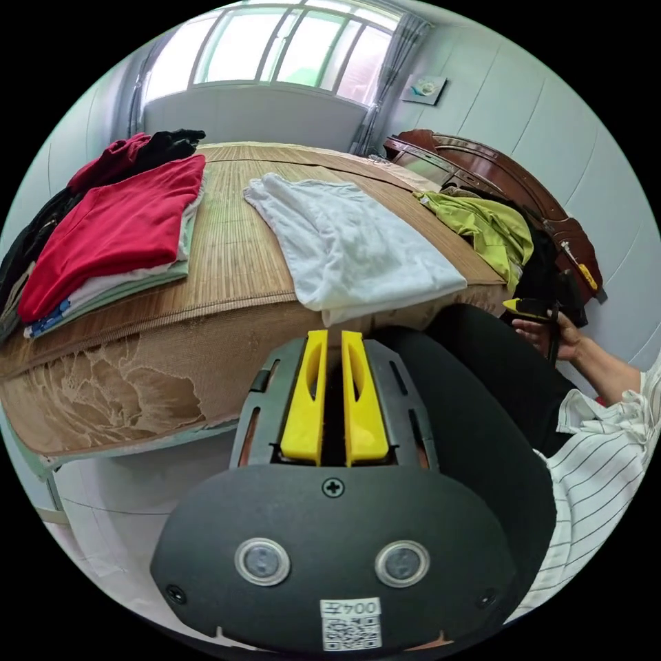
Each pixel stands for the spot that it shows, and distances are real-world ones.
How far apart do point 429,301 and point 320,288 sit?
0.816 ft

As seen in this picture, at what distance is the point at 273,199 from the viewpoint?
13.25 inches

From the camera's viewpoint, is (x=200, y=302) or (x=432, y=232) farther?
(x=432, y=232)

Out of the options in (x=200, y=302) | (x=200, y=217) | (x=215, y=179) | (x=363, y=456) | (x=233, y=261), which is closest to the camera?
(x=363, y=456)

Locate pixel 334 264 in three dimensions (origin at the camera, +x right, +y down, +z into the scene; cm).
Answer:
(0.3, -9.5, 24.7)

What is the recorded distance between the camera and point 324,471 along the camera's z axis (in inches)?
1.97

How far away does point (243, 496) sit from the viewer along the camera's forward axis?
0.042 metres

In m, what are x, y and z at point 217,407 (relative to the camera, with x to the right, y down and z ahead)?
(-0.183, 0.115, 0.268)

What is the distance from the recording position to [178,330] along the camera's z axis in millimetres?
185

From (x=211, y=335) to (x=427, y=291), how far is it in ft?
1.110

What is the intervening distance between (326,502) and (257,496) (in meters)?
0.020

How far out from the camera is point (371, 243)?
31.5cm

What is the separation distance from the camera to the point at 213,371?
227mm

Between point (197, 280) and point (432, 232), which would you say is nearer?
point (197, 280)

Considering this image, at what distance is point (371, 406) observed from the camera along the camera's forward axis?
0.077 meters

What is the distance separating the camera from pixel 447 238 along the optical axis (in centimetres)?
61.4

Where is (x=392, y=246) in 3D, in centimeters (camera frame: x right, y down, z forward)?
(12.4, -18.3, 36.1)

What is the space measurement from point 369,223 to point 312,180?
1.111 feet

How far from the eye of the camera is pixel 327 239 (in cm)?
26.8

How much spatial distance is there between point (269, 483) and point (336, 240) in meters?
0.282

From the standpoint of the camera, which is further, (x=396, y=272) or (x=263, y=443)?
(x=396, y=272)

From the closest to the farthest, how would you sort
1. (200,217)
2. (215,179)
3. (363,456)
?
(363,456), (200,217), (215,179)

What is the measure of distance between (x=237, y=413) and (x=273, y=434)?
306mm
